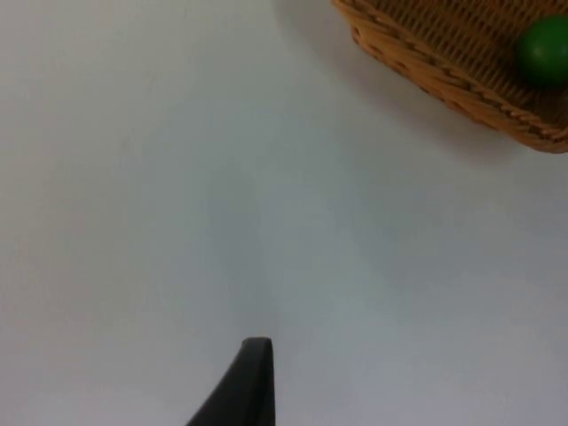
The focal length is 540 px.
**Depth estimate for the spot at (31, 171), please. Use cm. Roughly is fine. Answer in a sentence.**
The estimated depth of the spot at (31, 171) from the camera is 35 cm.

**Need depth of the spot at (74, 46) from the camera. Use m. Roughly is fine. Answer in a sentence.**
The range from the camera to the spot at (74, 46) is 0.37 m.

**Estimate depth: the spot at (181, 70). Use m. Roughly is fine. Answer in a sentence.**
The estimated depth of the spot at (181, 70) from the camera is 0.38 m.

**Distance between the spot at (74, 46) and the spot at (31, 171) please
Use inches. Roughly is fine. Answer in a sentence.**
The vector from the spot at (74, 46) to the spot at (31, 171) has a length of 4 in.

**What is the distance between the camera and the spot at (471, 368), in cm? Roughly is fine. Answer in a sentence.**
The camera sees the spot at (471, 368) at a depth of 34 cm.

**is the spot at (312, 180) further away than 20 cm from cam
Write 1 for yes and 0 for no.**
1

